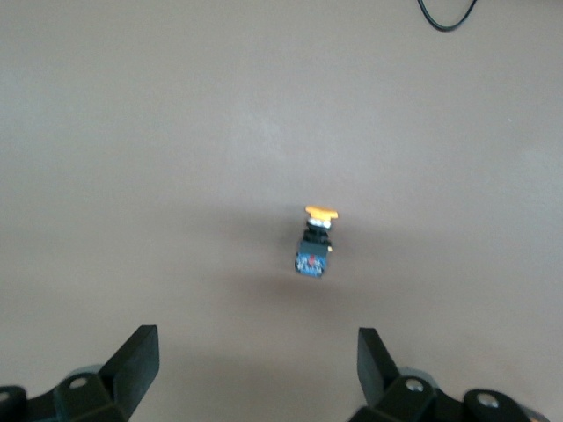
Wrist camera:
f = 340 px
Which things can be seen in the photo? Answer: A small object with a yellow top and a blue base, part of a dark cable, and two black gripper fingers are in view.
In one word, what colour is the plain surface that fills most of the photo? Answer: Grey
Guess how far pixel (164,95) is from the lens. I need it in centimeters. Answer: 41.9 centimetres
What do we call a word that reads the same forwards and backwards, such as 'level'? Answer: A word that reads the same in both directions is called a palindrome.
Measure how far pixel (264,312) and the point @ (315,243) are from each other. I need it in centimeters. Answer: 11.8 centimetres
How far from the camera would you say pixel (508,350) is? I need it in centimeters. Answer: 42.6 centimetres
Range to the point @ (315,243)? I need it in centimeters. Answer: 40.1 centimetres
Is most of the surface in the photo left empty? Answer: Yes, it's mostly empty.
